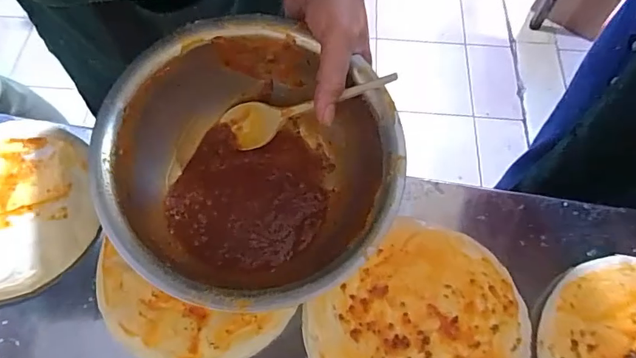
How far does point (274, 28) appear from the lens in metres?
0.310

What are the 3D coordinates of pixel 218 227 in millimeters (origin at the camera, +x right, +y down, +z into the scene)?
(-76, 36, 327)

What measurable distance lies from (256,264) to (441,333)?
19.3 centimetres

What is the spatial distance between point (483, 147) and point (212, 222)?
121.5cm

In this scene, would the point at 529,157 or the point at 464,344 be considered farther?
the point at 529,157

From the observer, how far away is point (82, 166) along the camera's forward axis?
46.2 cm

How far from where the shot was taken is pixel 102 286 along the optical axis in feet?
1.319

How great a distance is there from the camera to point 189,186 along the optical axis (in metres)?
0.342

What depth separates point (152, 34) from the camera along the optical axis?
1.319 feet

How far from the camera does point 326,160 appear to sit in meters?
0.363

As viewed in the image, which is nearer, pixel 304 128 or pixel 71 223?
pixel 304 128

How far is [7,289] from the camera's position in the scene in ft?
1.291

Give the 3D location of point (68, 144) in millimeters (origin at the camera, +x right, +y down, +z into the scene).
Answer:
(-274, -37, 469)

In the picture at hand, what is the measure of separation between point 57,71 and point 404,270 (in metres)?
1.484

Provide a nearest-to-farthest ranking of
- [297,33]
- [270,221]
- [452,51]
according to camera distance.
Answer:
[297,33] < [270,221] < [452,51]

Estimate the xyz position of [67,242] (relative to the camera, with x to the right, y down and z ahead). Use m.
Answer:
(-0.253, 0.064, 0.425)

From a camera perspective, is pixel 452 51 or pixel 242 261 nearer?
pixel 242 261

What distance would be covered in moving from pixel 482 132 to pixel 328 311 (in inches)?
45.12

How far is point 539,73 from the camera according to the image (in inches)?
60.01

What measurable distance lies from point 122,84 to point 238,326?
233 mm

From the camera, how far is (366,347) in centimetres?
39.6

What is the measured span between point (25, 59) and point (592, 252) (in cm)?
164.1

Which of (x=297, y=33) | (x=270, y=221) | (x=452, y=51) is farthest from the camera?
(x=452, y=51)
